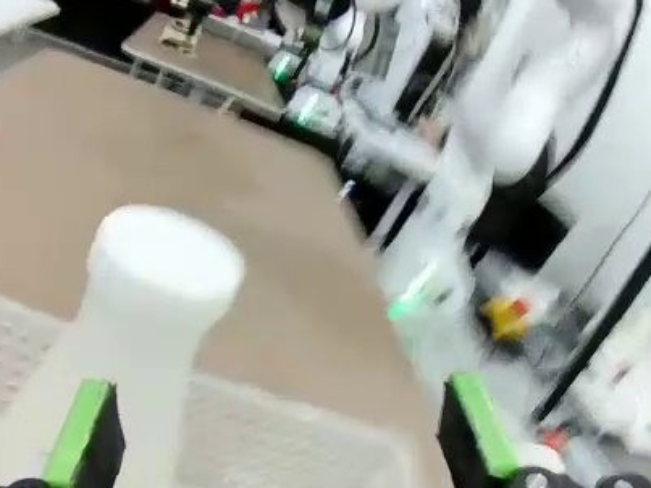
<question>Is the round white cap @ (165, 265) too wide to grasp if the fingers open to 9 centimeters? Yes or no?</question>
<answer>no</answer>
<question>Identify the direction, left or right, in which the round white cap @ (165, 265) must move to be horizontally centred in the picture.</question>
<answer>right</answer>
